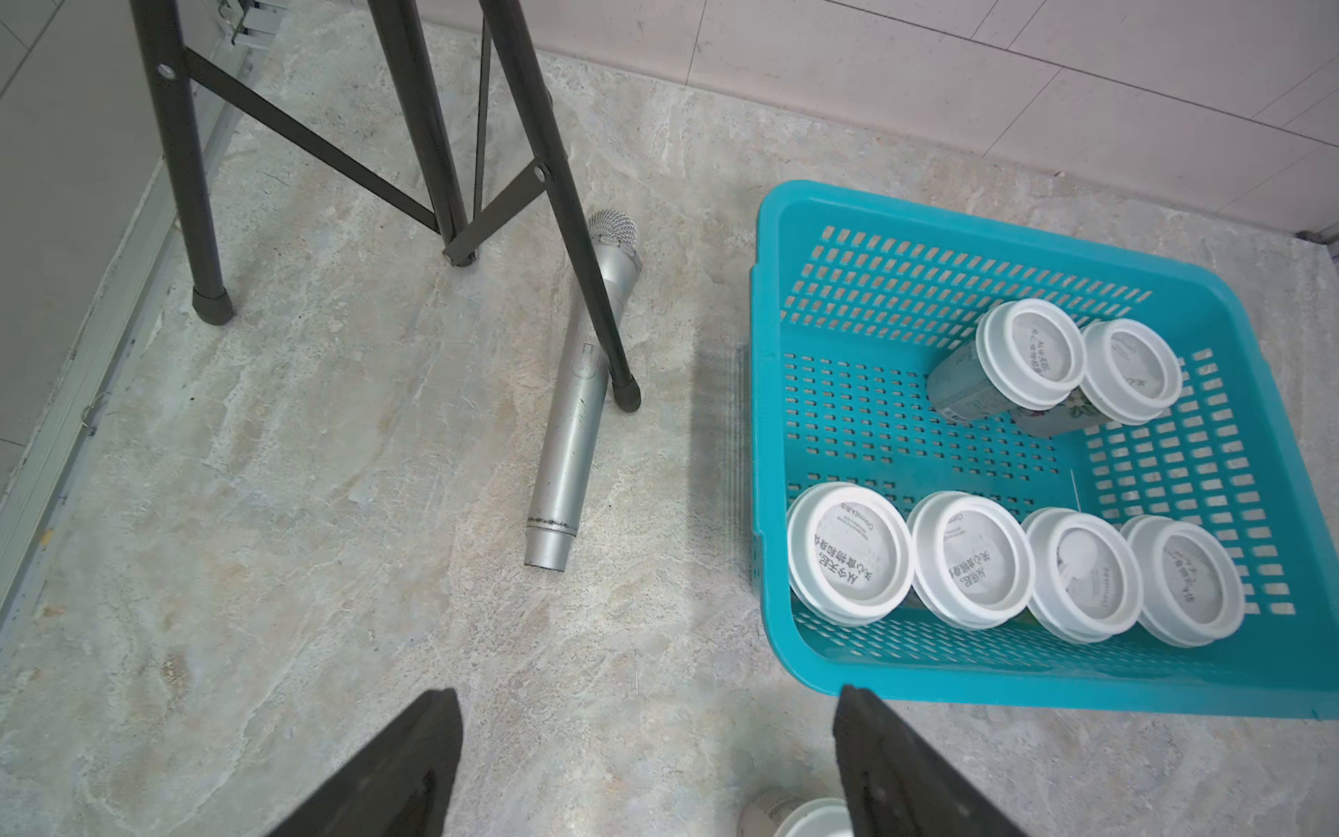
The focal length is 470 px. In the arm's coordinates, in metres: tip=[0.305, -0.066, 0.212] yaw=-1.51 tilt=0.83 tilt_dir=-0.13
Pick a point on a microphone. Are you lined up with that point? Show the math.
Microphone: at (579, 405)
Spot straight below the gripper: (587, 642)
Gap right in the picture ≈ -0.012 m
Gap up in the picture ≈ 0.130 m
Picture right, in the arm's axes = (cos(yaw), sin(yaw)) = (cos(-1.51), sin(-1.51)) = (0.061, -0.998)
Picture up, in the arm's axes = (-sin(yaw), cos(yaw)) = (0.998, 0.061)
Move = gap right * picture right + gap up * picture up = -0.012 * (0.061, -0.998) + 0.130 * (0.998, 0.061) = (0.129, 0.020) m
New position = tip + move = (0.305, -0.066) + (0.129, 0.020) = (0.434, -0.046) m
Distance to move = sqrt(0.129^2 + 0.020^2) = 0.131 m
Lined up (within 0.02 m)? 0.131 >= 0.02, so no
